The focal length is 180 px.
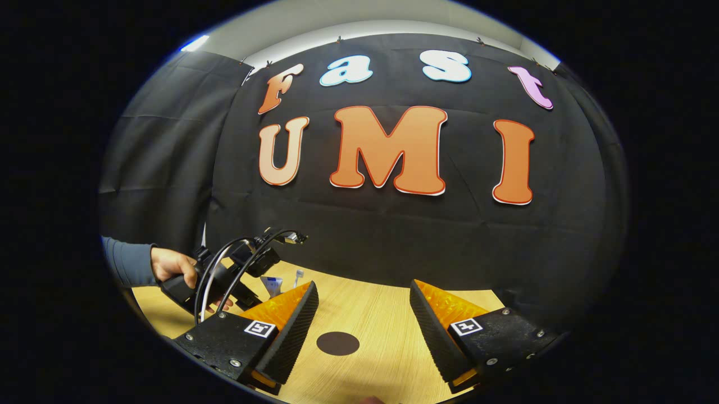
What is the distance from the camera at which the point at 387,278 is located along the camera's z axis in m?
0.58

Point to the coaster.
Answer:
(337, 343)

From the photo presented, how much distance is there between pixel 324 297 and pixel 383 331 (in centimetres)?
22.6

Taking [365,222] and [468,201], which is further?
[365,222]

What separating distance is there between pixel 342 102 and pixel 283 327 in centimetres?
69.3

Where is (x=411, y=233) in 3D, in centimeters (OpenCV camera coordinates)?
(15.0, 9.0, 52.5)

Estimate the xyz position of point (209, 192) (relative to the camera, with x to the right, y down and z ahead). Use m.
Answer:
(-0.789, -0.085, 0.674)

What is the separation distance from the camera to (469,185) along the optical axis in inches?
17.34

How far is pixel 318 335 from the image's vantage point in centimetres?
30.8

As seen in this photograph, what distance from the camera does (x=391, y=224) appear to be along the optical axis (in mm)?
542

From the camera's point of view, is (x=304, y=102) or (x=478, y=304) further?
(x=304, y=102)

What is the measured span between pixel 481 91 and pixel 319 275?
960 millimetres

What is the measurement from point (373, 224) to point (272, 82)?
39.46 inches

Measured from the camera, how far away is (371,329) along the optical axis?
0.35m

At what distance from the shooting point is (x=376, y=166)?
530 millimetres

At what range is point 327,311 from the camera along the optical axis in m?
0.42

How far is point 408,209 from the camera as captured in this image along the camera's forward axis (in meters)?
0.52
